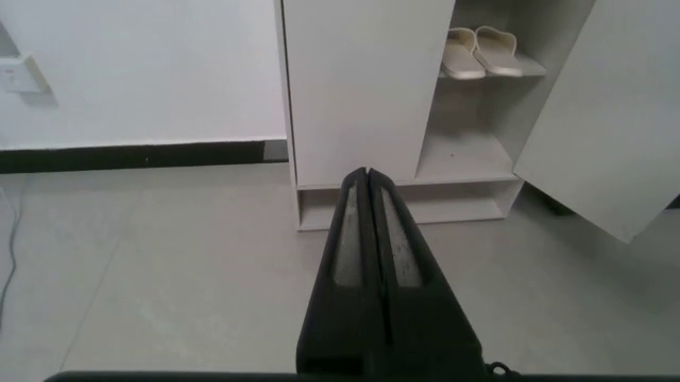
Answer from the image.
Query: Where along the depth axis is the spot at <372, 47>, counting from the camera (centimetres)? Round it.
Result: about 48 centimetres
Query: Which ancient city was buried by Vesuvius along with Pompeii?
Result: Herculaneum
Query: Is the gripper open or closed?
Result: Closed
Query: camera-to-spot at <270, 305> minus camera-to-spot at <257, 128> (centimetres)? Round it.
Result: about -21 centimetres
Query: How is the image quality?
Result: Slightly soft and dim, but clear enough
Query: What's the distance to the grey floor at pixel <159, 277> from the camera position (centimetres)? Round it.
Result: about 68 centimetres
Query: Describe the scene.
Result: A black gripper points toward a white cabinet standing against a white wall on a pale, smooth floor. The cabinet's right door is open, showing a pair of light-coloured slippers on a shelf. A dark baseboard runs along the wall to the left, with a socket or switch plate above it and a thin cable on the floor.
